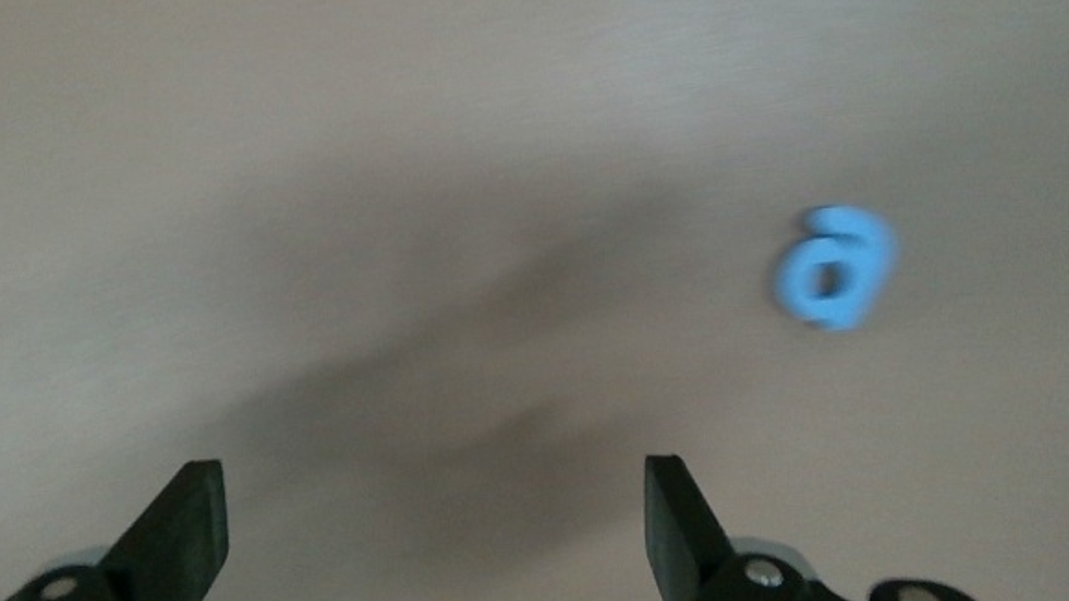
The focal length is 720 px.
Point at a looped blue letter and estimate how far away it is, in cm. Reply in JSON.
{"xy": [854, 246], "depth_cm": 20.3}
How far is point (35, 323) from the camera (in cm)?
23.6
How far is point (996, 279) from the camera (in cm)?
20.4
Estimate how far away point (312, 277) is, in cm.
22.5
